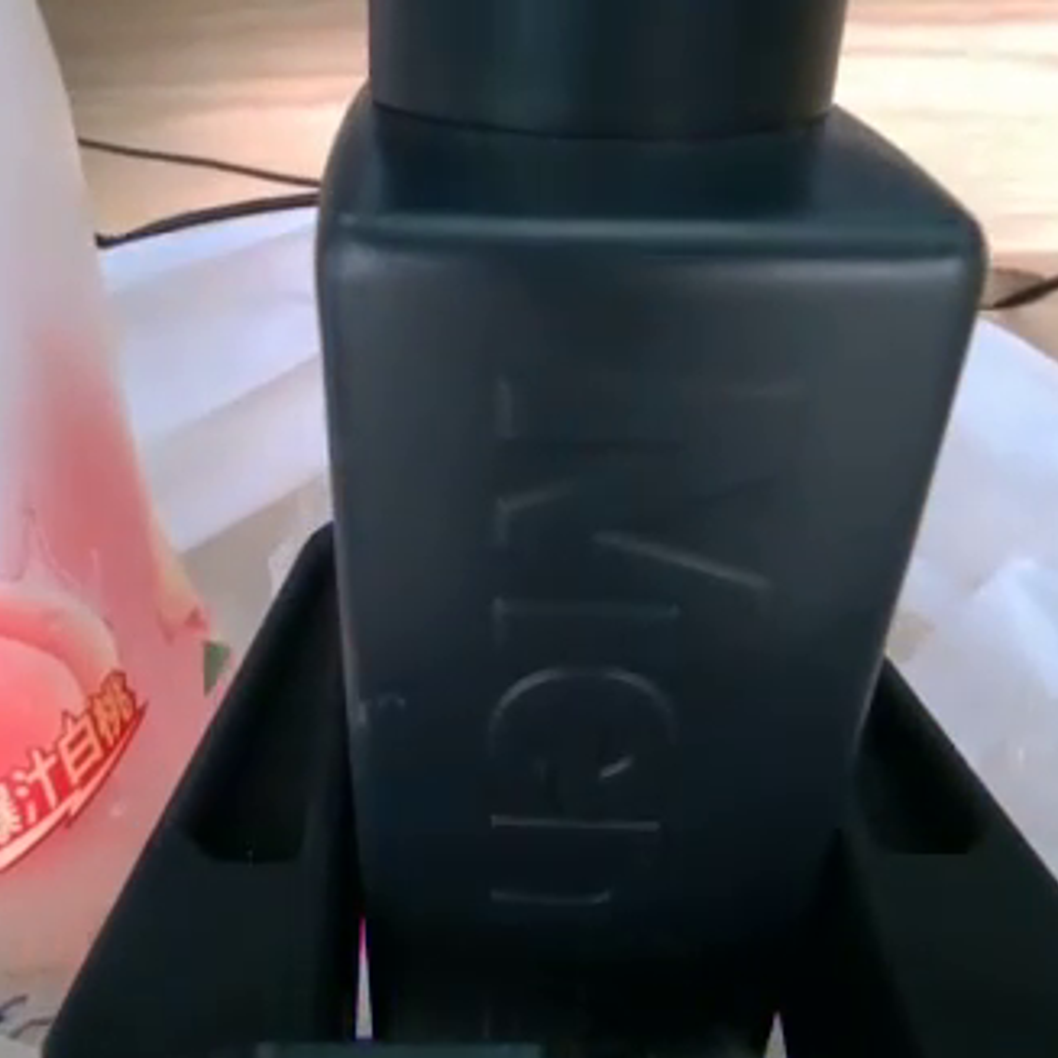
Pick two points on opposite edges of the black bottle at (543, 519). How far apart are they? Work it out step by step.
Physical span ≈ 3.4 cm
Opposite edges: (338, 519), (917, 519)
Span in pixels = 917 − 338 = 579 px
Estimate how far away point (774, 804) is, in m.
0.074
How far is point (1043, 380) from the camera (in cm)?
19.3
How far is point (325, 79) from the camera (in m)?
0.467
